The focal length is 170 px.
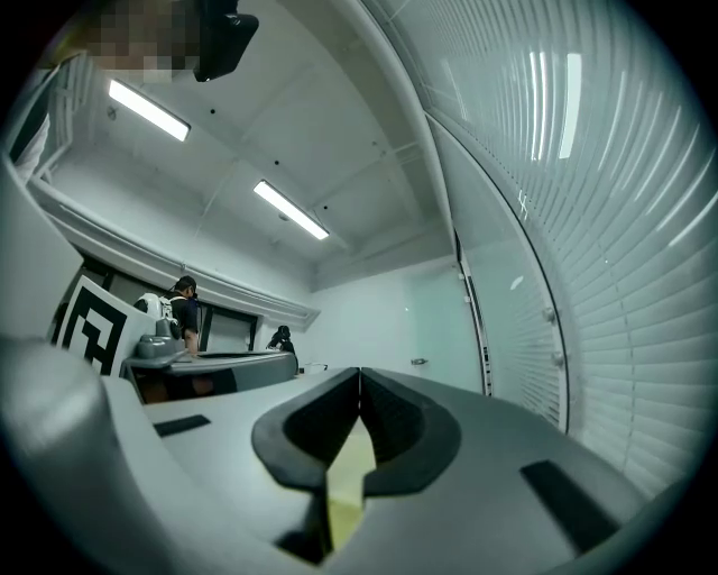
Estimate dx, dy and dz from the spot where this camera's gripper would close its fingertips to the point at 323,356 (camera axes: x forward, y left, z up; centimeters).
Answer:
(264.1, 66.1, -114.1)

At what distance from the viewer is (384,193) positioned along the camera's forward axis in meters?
2.259

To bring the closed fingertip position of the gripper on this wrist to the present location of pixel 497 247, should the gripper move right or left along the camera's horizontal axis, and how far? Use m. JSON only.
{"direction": "right", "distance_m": 0.528}

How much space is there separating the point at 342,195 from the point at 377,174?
575mm

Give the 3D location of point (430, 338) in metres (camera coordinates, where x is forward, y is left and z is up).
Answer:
(1.978, -0.841, -0.642)

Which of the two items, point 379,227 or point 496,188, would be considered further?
point 379,227

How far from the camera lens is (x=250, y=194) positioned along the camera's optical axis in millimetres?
1937

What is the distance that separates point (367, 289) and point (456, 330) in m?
1.435

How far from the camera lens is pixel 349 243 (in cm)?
297.0

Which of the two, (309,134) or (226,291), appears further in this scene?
(226,291)

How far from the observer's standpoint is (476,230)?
777 mm

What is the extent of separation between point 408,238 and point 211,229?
2.972m

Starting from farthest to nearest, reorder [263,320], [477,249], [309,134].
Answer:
[263,320] → [309,134] → [477,249]

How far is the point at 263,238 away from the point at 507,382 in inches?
133.96

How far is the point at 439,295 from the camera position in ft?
6.817

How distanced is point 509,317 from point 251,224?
3243 millimetres

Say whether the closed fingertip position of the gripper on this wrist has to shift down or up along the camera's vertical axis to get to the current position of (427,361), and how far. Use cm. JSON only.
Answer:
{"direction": "down", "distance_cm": 85.5}

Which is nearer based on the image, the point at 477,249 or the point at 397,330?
the point at 477,249

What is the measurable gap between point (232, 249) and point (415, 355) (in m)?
2.964

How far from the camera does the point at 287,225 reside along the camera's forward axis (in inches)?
98.28

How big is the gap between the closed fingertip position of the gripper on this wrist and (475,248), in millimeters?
1110

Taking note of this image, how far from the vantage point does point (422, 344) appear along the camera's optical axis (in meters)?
2.008

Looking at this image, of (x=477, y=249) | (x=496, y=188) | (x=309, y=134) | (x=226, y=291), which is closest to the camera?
(x=496, y=188)

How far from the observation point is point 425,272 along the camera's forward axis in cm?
227.6

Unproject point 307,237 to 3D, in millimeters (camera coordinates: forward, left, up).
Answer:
(2863, 969, 879)

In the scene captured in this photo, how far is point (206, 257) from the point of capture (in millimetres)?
1796

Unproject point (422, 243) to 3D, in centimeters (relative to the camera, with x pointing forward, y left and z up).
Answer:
(243.7, -90.3, 66.3)
